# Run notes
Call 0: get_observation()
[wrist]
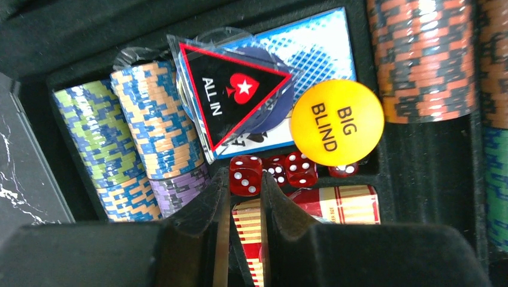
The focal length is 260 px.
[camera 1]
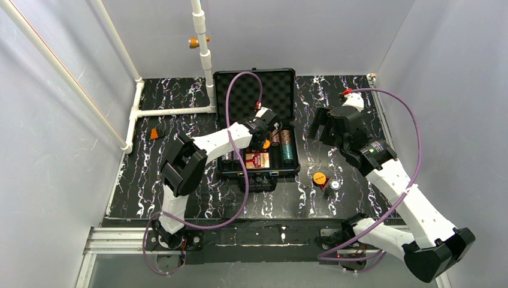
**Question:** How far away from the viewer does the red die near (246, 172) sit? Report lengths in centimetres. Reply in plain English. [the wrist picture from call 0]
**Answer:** Looking through the camera, the red die near (246, 172) is about 13.8 cm away.

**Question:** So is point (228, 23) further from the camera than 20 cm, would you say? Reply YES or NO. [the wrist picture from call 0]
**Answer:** NO

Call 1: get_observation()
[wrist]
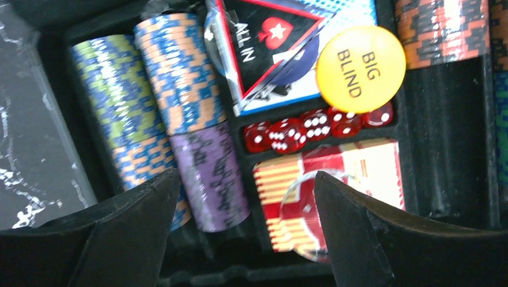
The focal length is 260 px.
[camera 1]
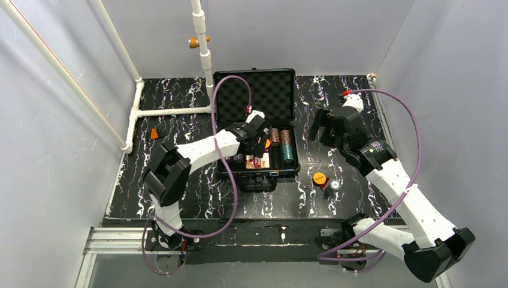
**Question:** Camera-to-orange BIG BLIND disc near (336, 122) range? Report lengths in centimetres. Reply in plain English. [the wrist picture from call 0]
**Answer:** The orange BIG BLIND disc near (336, 122) appears at a camera distance of 13.9 cm.

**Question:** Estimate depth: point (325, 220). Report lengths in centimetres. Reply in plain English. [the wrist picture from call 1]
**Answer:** In camera coordinates, point (325, 220) has a depth of 13.0 cm.

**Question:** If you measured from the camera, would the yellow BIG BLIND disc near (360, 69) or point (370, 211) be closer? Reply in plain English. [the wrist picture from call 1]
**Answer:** When the yellow BIG BLIND disc near (360, 69) and point (370, 211) are compared by distance to the camera, the closer is point (370, 211).

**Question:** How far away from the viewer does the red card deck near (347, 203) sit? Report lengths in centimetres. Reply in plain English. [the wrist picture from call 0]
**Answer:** The range from the camera to the red card deck near (347, 203) is 15.2 cm.

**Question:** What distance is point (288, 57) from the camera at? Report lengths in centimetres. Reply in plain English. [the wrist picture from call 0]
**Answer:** Relative to the camera, point (288, 57) sits at a depth of 13.7 cm.

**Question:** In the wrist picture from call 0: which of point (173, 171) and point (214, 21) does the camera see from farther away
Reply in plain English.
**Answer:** When point (173, 171) and point (214, 21) are compared by camera distance, the farther is point (173, 171).

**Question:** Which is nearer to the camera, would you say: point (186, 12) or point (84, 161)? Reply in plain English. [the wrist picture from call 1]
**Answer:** Of point (186, 12) and point (84, 161), nearest the camera position is point (186, 12).

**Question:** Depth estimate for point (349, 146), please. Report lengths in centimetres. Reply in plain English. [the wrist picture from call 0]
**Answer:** The z-distance from the camera to point (349, 146) is 14.1 cm.

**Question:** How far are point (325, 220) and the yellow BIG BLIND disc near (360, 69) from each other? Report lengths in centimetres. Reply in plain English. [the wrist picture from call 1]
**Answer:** Measured in 3D, the distance from point (325, 220) to the yellow BIG BLIND disc near (360, 69) is 8.6 cm.

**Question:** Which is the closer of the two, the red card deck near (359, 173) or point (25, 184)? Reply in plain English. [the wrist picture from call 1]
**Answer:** Out of the red card deck near (359, 173) and point (25, 184), closest to the camera is the red card deck near (359, 173).

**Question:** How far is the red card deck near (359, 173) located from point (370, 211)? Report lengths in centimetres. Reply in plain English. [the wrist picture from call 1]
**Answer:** The actual distance between the red card deck near (359, 173) and point (370, 211) is close to 8.0 cm.

